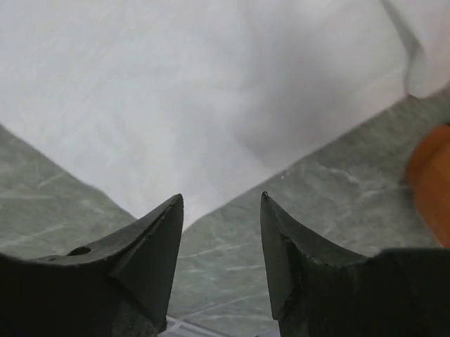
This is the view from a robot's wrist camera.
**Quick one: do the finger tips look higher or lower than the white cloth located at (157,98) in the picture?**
lower

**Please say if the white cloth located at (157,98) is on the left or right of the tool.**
left

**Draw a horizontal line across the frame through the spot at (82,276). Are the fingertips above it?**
yes

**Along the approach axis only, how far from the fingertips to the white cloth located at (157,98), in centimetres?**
about 8 cm

